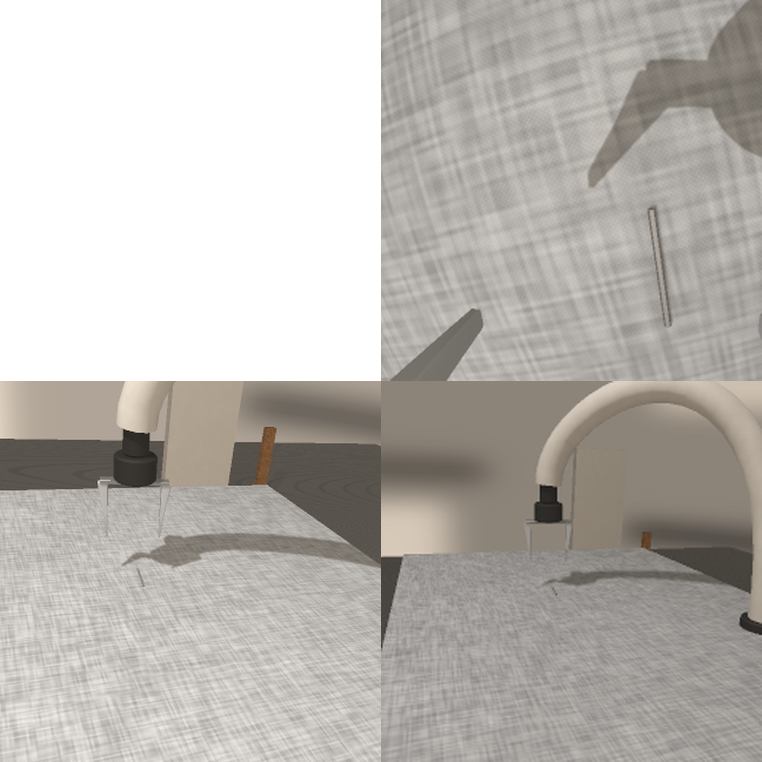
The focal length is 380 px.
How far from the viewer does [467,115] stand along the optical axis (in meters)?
0.180

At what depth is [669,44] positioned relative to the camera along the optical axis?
15.8cm

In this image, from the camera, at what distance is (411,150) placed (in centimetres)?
18.9

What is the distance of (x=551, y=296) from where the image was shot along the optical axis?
0.619 feet

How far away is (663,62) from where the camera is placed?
0.160 meters

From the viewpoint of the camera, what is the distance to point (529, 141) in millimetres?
177

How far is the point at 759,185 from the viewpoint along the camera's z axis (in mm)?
161

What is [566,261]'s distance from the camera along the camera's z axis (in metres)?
0.184
